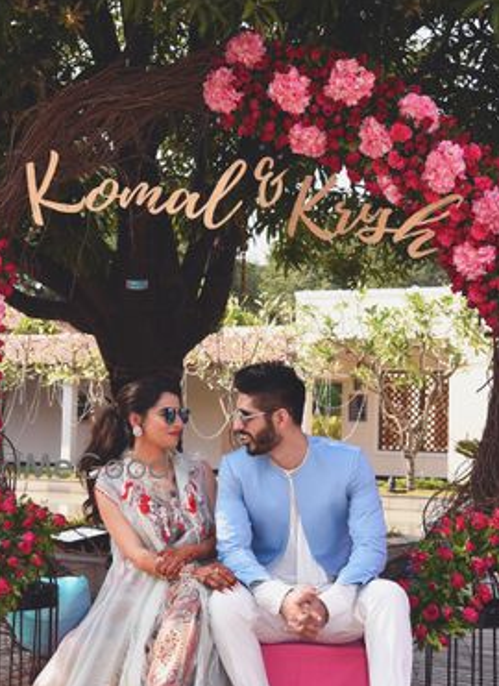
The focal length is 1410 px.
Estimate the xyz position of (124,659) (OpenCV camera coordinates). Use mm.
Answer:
(-518, 1310, 5873)

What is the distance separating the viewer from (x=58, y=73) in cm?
1022

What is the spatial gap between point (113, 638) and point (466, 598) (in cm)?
149

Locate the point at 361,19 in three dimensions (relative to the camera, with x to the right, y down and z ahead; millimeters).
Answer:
(711, -2056, 8913)

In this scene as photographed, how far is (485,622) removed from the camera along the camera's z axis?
20.2 ft

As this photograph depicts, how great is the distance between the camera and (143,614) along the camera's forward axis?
591 cm

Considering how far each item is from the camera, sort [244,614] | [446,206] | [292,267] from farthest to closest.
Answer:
1. [292,267]
2. [446,206]
3. [244,614]

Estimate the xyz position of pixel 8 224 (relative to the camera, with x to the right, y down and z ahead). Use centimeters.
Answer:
(-117, -57, 680)

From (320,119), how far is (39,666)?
2.94 meters

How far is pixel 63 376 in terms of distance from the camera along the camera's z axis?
1204 inches

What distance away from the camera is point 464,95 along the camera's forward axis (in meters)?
10.2

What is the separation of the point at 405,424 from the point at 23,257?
2155cm

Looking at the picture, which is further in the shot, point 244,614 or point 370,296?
point 370,296

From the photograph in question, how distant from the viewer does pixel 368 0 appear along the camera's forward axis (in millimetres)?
8794

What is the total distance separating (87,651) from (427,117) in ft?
9.63

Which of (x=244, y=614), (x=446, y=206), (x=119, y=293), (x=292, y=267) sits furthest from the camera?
(x=292, y=267)

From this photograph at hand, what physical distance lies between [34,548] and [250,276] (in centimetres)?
4351

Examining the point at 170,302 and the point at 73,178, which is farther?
the point at 170,302

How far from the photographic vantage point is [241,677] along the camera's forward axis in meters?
5.59

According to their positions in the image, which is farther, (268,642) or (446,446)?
(446,446)

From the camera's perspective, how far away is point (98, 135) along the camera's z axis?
6.85m

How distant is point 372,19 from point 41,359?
23.8 metres

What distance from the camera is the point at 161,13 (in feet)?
23.2
